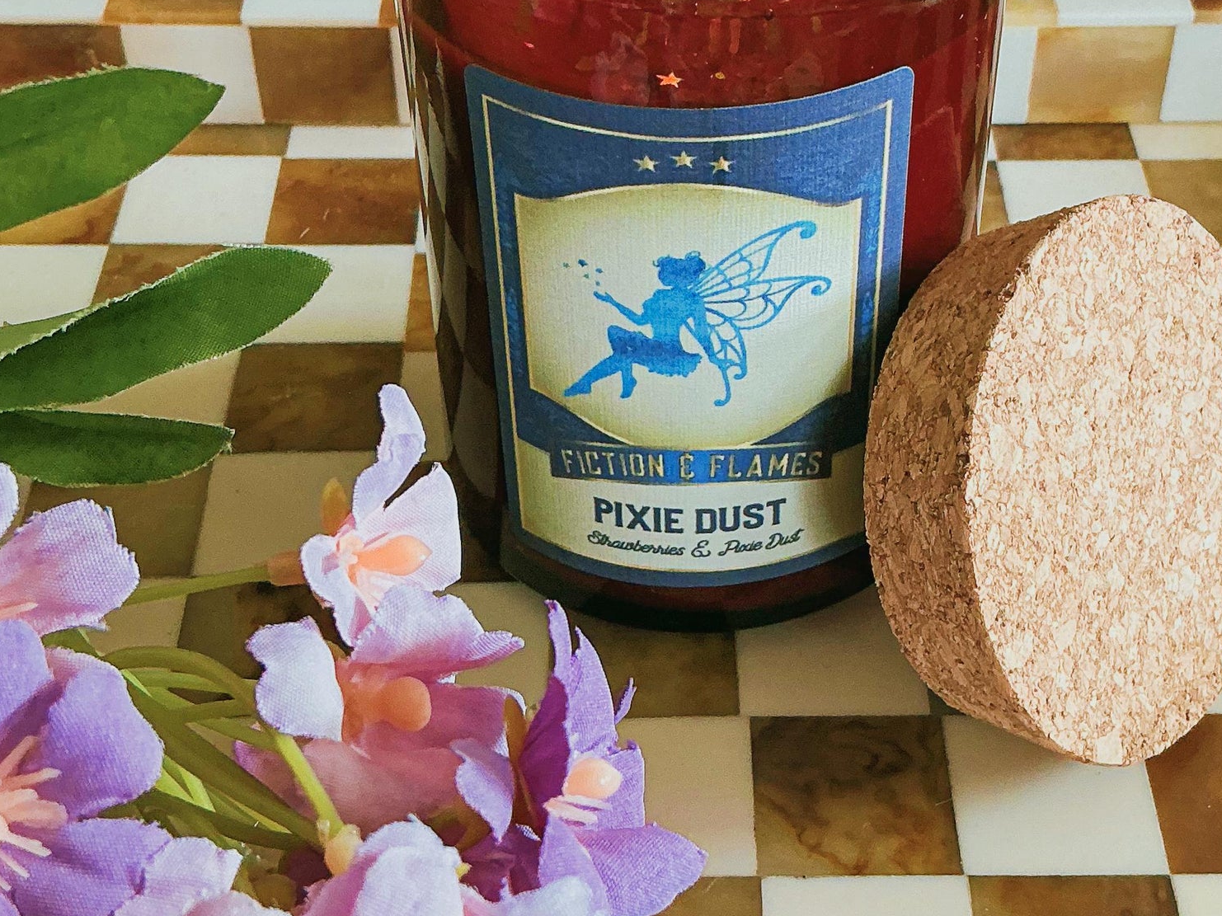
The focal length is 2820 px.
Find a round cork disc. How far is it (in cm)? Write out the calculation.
Position in the image: (1077, 476)
Endpoints: (1063, 750), (1087, 207)
Span in the image = √((1087 − 1063)² + (750 − 207)²) = 544 px
True span ≈ 6.3 cm
Depth = focal length × true span / span in the image = 2820 × 6.3 / 544 = 32.7 cm
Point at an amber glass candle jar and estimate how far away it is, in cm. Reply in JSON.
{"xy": [685, 77], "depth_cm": 30.8}
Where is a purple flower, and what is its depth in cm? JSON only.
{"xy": [573, 807], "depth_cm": 27.5}
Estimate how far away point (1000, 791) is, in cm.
34.1
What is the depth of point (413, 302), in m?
0.412
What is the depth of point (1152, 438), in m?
0.334
